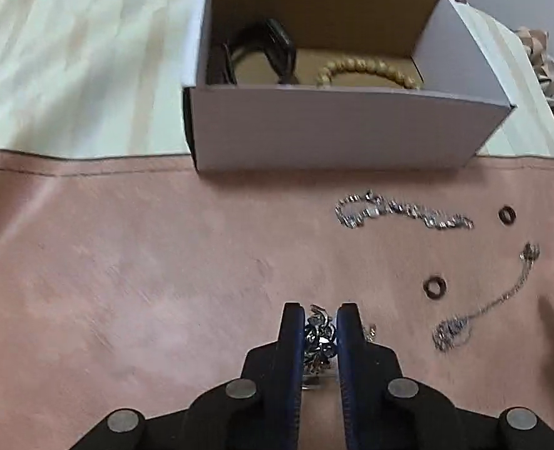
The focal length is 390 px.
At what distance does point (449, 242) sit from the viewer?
220 mm

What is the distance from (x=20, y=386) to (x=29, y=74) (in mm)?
219

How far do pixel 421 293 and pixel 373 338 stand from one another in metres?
0.04

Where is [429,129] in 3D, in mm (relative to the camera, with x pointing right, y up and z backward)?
(86, 54, -202)

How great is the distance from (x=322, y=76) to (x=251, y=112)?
0.354ft

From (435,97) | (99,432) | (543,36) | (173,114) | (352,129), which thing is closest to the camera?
(99,432)

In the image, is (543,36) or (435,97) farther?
(543,36)

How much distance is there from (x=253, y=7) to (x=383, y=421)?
25.9 cm

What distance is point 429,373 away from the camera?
0.605 feet

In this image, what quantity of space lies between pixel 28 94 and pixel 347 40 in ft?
0.81

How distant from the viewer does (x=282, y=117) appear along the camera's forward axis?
0.593ft

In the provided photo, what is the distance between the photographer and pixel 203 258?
0.20 metres

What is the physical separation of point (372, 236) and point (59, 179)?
0.19 m

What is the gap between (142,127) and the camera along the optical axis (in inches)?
9.03

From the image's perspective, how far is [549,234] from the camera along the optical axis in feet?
0.76

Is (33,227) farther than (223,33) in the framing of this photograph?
No

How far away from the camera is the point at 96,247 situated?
194 mm

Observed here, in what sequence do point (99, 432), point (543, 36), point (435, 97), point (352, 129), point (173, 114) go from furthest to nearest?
1. point (543, 36)
2. point (173, 114)
3. point (352, 129)
4. point (435, 97)
5. point (99, 432)

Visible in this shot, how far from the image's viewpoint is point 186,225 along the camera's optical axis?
207mm

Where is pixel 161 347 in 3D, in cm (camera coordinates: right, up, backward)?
(-5.8, -6.0, -17.7)

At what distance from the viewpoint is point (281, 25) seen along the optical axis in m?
0.24

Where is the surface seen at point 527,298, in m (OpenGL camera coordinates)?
(0.162, -0.050, -0.209)

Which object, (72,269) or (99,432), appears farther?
(72,269)
